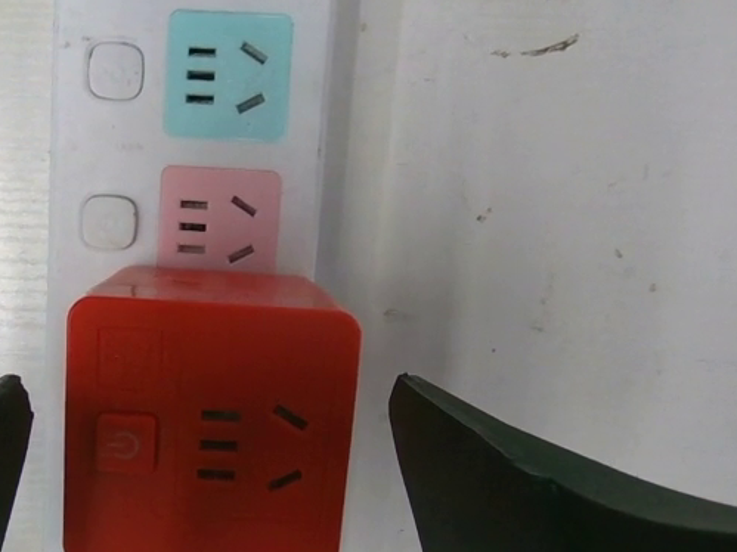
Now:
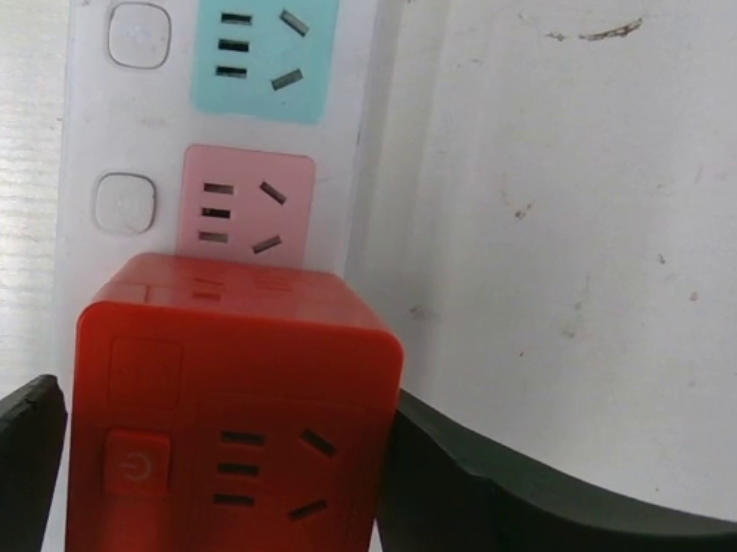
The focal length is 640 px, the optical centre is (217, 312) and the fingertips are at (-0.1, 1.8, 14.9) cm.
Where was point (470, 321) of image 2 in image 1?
[442, 320]
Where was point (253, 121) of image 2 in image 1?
[222, 142]
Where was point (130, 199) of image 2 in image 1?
[114, 218]
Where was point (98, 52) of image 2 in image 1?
[79, 88]
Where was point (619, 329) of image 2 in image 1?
[585, 322]
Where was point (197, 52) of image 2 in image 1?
[168, 83]
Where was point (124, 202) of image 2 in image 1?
[108, 221]
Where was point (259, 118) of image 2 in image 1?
[227, 139]
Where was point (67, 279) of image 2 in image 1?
[58, 295]
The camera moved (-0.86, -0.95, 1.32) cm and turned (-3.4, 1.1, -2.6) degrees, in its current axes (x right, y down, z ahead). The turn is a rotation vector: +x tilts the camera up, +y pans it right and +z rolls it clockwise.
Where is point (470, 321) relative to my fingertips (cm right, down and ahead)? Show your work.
Match in image 1: (442, 320)
Lens distortion: small
Corrected for the turn = (442, 320) rotated by (3.4, -1.1, 2.6) degrees = (429, 292)
Disparity in x = 429 − 470 = -41 px
Pixels from centre = 429 − 217 = 212 px
Depth = (focal length × move right − pixels from centre × move ahead) / disparity = (640 × (-0.86) − 212 × 1.32) / (-41) = (-550.4 − 279.84) / (-41) = -830.24 / (-41) = 20.2 cm
Right of the camera = (x − centre x) × depth / focal length = (470 − 217) × 20.2 / 640 = 8.0 cm
Down from the camera = (y − centre y) × depth / focal length = (321 − 312) × 20.2 / 640 = 0.3 cm
Offset = (right, down, depth) − fingertips = (8.0, 0.3, 20.2) − (-0.1, 1.8, 14.9) = (8.1, -1.5, 5.3) cm
Between the fingers? no
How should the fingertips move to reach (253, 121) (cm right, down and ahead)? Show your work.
Match in image 1: (222, 142)
Lens distortion: small
Corrected for the turn = (222, 142) rotated by (3.4, -1.1, 2.6) degrees = (218, 101)
Disparity in x = 218 − 253 = -35 px
Pixels from centre = 218 − 217 = 1 px
Depth = (focal length × move right − pixels from centre × move ahead) / disparity = (640 × (-0.86) − 1 × 1.32) / (-35) = (-550.4 − 1.32) / (-35) = -551.72 / (-35) = 15.8 cm
Right of the camera = (x − centre x) × depth / focal length = (253 − 217) × 15.8 / 640 = 0.9 cm
Down from the camera = (y − centre y) × depth / focal length = (121 − 312) × 15.8 / 640 = -4.7 cm
Offset = (right, down, depth) − fingertips = (0.9, -4.7, 15.8) − (-0.1, 1.8, 14.9) = (1.0, -6.5, 0.9) cm
Between the fingers? no
